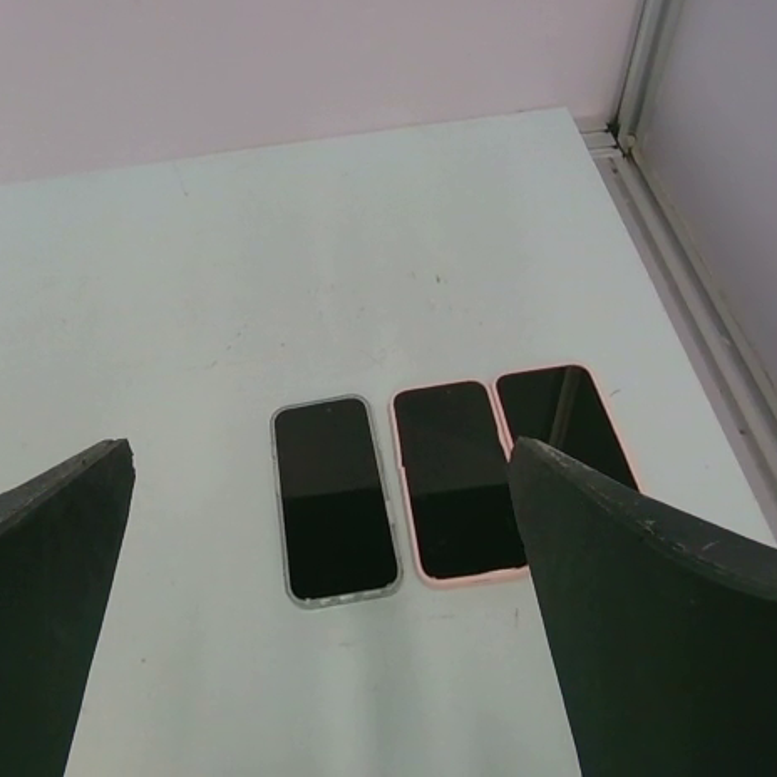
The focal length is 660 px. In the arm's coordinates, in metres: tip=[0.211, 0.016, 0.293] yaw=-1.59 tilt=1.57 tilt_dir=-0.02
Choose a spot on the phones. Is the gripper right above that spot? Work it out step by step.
Phones: at (320, 456)
Going straight down, the gripper lands at: (397, 725)
Error right in the picture ≈ -0.042 m
Error up in the picture ≈ 0.174 m
Picture right, in the arm's axes = (cos(yaw), sin(yaw)) = (cos(-1.59), sin(-1.59)) = (-0.019, -1.000)
Picture up, in the arm's axes = (-sin(yaw), cos(yaw)) = (1.000, -0.019)
Move = error right * picture right + error up * picture up = -0.042 * (-0.019, -1.000) + 0.174 * (1.000, -0.019) = (0.175, 0.039) m
Goal = tip + move = (0.211, 0.016) + (0.175, 0.039) = (0.386, 0.055) m
Distance to move = sqrt(0.175^2 + 0.039^2) = 0.179 m
Lined up (within 0.02 m)? 0.179 >= 0.02, so no
